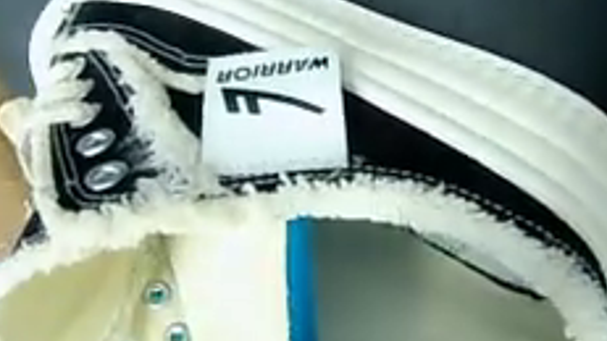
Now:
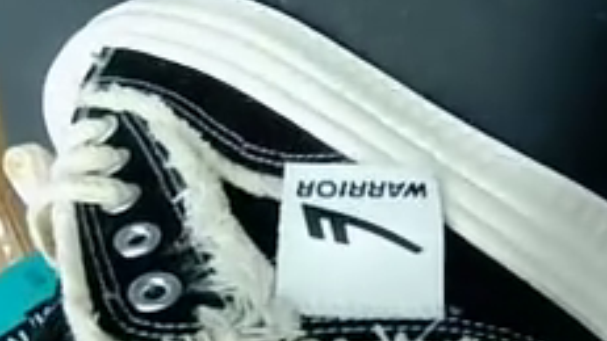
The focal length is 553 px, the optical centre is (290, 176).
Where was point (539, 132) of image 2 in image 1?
[439, 6]
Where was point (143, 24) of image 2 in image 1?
out of view
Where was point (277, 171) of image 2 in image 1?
[205, 70]
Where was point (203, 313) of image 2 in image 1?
[141, 182]
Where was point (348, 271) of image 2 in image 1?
[261, 136]
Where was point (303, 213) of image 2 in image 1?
[222, 95]
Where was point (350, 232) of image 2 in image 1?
[262, 104]
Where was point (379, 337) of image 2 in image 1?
[284, 182]
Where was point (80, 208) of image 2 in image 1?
[52, 128]
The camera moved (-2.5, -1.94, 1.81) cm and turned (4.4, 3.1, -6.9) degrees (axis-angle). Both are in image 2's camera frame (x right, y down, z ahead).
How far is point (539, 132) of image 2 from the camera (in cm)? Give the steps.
In image 1: (439, 6)
Lens distortion: too large to triangulate
Estimated depth ≈ 12.7 cm
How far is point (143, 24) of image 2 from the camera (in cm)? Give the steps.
In image 1: out of view, so can't triangulate
Estimated depth ≈ 17.6 cm
